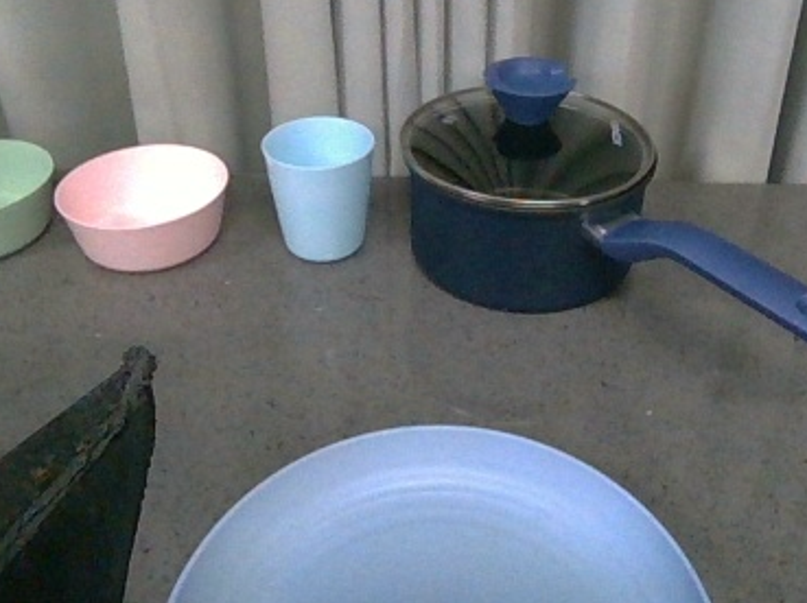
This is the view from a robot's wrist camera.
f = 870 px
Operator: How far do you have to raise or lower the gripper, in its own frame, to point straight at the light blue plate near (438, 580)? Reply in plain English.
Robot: The gripper's vertical error to the light blue plate near (438, 580), expressed in its own frame, is 27.0 cm down.
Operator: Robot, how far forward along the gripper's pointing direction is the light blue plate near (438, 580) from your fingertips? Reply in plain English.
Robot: The approach-axis offset between the TCP and the light blue plate near (438, 580) is 17.2 cm.
